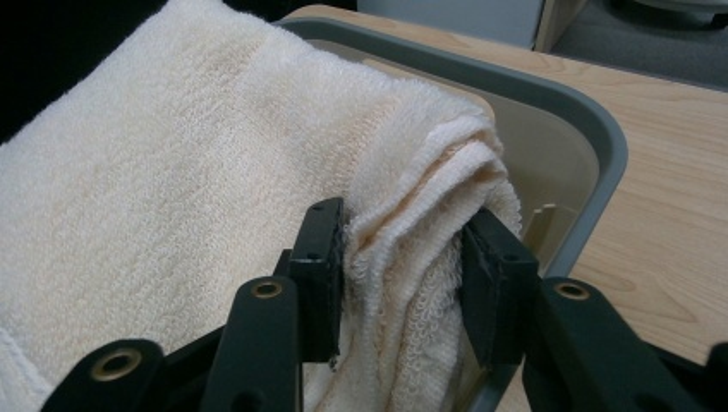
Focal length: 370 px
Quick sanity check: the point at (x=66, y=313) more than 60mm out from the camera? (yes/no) yes
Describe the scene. A black two-fingered gripper is closed around the folded edge of a cream terry towel. The towel lies over a bin with a grey rim, which sits on a light wood-grain surface. The top left corner is dark, and part of a grey floor shows at the top right.
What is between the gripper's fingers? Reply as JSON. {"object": "towel"}
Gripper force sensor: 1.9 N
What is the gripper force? The gripper force sensor reads 1.9 N.
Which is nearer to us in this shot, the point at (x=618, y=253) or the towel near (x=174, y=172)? The towel near (x=174, y=172) sits closer.
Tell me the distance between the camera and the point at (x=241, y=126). The camera is 147mm from the point at (x=241, y=126).
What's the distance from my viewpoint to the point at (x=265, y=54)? That's 153mm.
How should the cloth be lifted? Grip all the folded layers together and lift slowly so that it doesn't unfold or snag.
